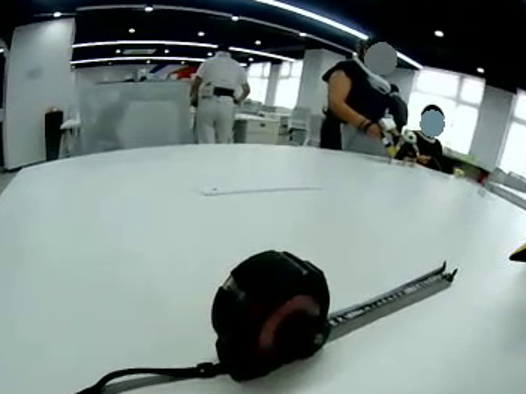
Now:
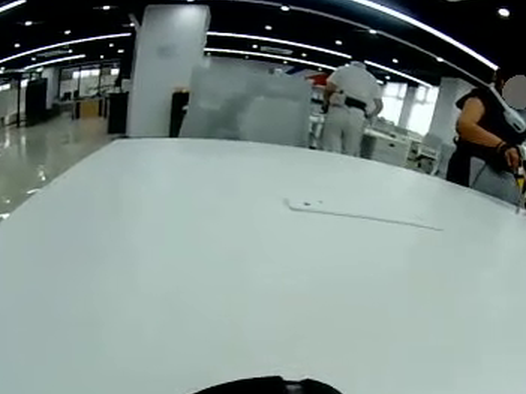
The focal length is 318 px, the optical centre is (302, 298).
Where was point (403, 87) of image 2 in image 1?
[267, 66]
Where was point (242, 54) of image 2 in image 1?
[105, 61]
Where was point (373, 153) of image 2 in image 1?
[246, 136]
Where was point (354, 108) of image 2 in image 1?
[223, 97]
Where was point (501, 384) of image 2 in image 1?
[391, 274]
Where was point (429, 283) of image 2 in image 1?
[322, 225]
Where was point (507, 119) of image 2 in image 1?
[371, 84]
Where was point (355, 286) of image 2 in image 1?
[271, 235]
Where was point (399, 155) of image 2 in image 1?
[270, 132]
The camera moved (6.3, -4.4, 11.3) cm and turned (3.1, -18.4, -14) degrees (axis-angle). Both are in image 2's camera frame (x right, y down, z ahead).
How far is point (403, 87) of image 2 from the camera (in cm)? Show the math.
Match in image 1: (267, 66)
Lens distortion: too large to triangulate
Depth by eye ≈ 528.7 cm
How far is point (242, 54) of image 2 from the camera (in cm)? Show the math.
Match in image 1: (105, 61)
Lens distortion: too large to triangulate
Depth by eye ≈ 491.9 cm
